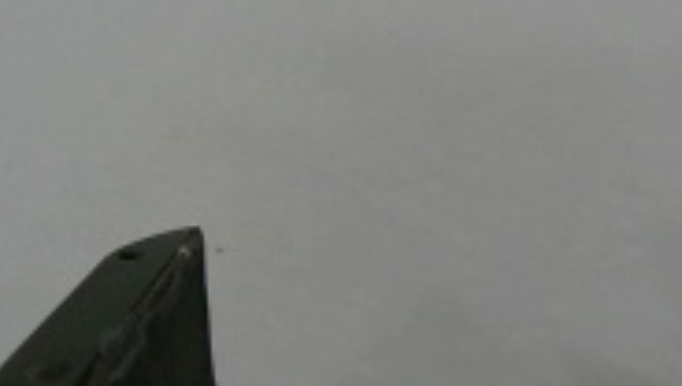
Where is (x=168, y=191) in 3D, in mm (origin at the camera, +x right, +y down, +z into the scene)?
(-31, 0, 149)

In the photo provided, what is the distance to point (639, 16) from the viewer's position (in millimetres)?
160

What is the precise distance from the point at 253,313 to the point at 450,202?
3.9 centimetres

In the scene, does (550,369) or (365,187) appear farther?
(365,187)

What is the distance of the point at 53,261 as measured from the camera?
0.143m

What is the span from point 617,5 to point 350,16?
5.4 cm

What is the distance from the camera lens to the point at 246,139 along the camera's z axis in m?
0.153

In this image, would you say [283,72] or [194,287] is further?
[283,72]

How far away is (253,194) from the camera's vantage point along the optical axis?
5.76 inches

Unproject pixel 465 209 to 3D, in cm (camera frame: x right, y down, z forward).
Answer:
(2.2, 0.3, 14.0)

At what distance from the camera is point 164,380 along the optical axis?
0.260 ft

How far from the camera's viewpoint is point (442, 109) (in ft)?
0.499

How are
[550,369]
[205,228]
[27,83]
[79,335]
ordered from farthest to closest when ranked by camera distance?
[27,83]
[205,228]
[550,369]
[79,335]

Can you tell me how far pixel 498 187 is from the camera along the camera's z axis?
141mm

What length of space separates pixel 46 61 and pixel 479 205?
9.4 cm

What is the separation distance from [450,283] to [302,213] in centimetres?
2.9

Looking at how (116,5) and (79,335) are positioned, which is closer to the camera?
(79,335)

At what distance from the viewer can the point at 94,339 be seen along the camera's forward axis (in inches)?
2.79

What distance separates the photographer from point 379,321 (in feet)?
0.426

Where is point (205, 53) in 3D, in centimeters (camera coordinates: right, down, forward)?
(-2.7, -2.8, 16.6)

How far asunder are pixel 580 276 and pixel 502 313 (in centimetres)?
1.5

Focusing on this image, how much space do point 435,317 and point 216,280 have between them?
0.037 m

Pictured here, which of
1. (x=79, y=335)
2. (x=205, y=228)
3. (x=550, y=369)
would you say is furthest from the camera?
(x=205, y=228)
